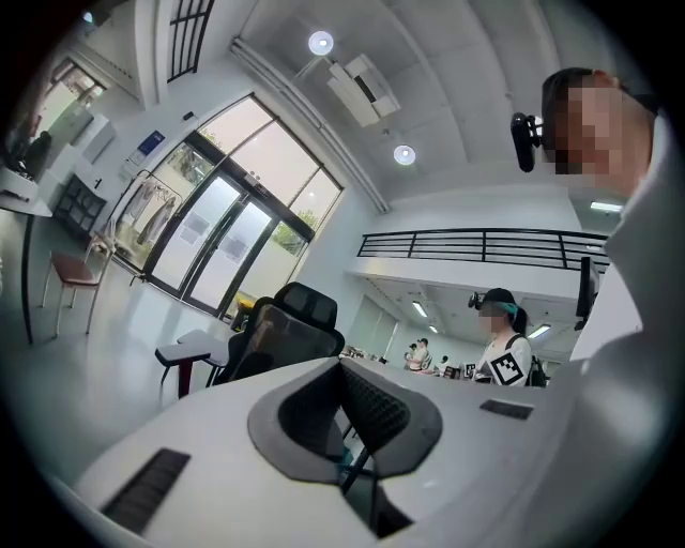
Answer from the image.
Query: Is it point x=317, y=193 or point x=446, y=217 that's farther from the camera?
1: point x=446, y=217 2: point x=317, y=193
Result: 2
Query: Please tell me the depth of point x=354, y=169 as seen from the camera.
1: 5.92 m 2: 13.11 m 3: 3.98 m 4: 8.81 m
Result: 3
Query: Estimate the true distance between point x=254, y=227 and point x=348, y=289.
1: 4.20 m 2: 2.90 m
Result: 2
Query: Estimate, in the real 3D scene, the distance from point x=354, y=169 to point x=400, y=204.
1: 6.14 m 2: 0.91 m 3: 1.72 m 4: 3.25 m
Result: 3
Query: Pick the nearer of point x=242, y=262 and point x=348, y=289.
1: point x=348, y=289 2: point x=242, y=262
Result: 2
